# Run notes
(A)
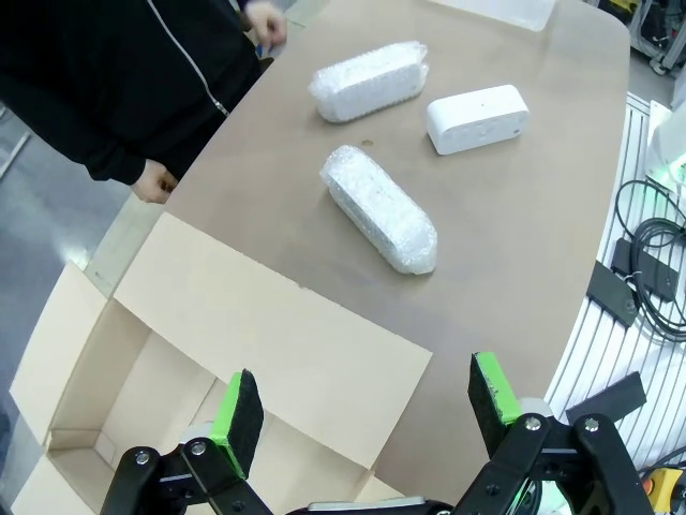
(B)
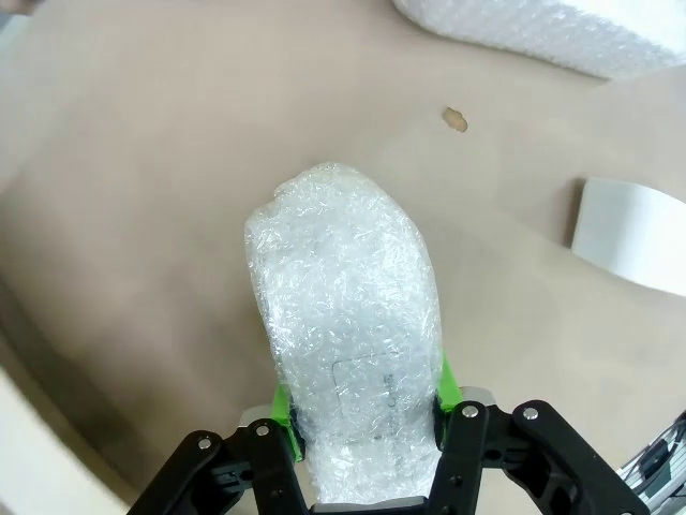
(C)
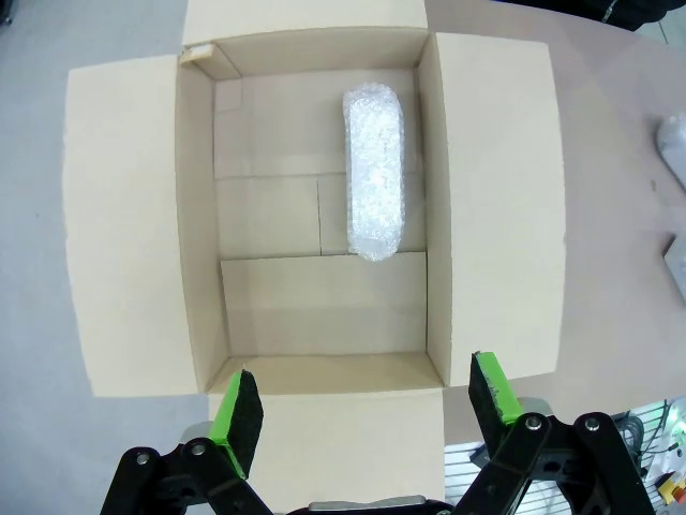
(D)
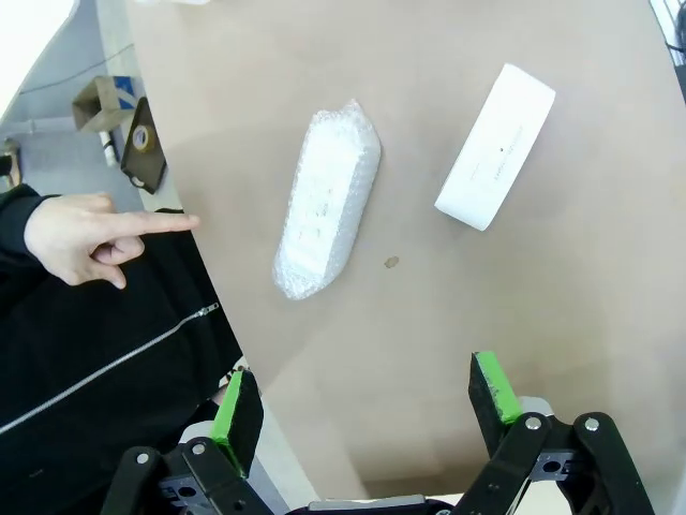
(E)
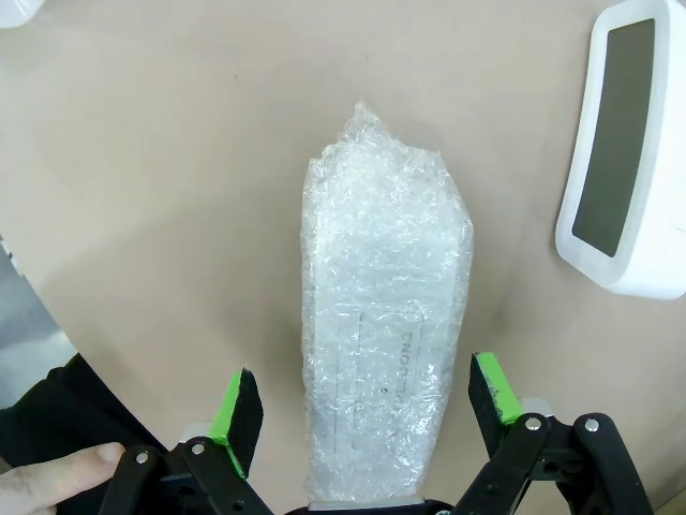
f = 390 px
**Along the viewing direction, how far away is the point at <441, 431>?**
roughly 23.8 cm

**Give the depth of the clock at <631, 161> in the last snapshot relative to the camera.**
roughly 12.3 cm

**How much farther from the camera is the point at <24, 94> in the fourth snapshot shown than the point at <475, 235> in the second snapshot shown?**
108.0 cm

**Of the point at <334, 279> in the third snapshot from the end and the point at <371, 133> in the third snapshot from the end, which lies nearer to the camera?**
the point at <371, 133> in the third snapshot from the end

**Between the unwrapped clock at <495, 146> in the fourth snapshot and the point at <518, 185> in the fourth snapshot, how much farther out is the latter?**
roughly 6.7 cm

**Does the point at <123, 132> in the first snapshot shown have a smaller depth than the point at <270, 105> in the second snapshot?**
no

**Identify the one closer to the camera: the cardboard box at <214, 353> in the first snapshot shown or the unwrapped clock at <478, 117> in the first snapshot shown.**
the cardboard box

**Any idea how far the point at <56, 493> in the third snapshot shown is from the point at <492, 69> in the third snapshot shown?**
roughly 104.8 cm

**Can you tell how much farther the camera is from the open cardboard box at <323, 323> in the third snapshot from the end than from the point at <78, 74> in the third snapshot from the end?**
roughly 16.4 cm

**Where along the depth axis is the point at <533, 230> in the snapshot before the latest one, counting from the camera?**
roughly 34.8 cm

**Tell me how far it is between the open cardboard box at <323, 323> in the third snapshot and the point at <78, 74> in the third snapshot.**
roughly 39.4 cm

